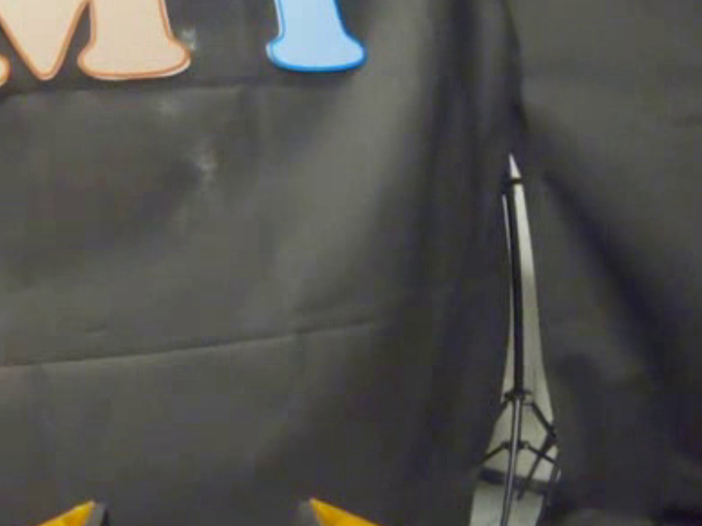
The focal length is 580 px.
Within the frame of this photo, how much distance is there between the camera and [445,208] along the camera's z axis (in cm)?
89.9

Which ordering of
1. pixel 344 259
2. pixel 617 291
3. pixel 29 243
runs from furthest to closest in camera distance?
pixel 617 291, pixel 344 259, pixel 29 243

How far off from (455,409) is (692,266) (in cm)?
48.2

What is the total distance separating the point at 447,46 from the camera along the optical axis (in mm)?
905

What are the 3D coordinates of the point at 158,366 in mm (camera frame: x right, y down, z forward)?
(-223, 142, 653)

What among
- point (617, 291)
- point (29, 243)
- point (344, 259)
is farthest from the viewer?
point (617, 291)

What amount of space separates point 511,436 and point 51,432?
81.2 centimetres

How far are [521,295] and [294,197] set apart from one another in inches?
20.32

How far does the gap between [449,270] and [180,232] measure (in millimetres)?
426

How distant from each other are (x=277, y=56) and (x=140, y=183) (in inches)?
11.60

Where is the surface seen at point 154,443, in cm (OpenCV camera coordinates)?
(-22.6, 25.3, 64.3)

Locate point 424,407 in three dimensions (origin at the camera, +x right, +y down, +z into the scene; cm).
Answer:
(12.1, 25.5, 88.1)

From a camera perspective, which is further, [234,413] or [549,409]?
[549,409]

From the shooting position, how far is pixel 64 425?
1.945 feet

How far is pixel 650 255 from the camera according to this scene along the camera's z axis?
85.9 centimetres

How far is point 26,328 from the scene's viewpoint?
584 mm

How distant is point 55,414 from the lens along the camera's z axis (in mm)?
589

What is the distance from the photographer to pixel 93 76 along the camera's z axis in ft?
2.124

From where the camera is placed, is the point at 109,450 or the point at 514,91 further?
the point at 514,91

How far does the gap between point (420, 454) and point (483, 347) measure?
0.243m

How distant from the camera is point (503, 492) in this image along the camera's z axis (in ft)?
3.472

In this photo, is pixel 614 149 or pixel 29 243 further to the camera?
pixel 614 149

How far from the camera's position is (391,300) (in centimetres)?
81.4
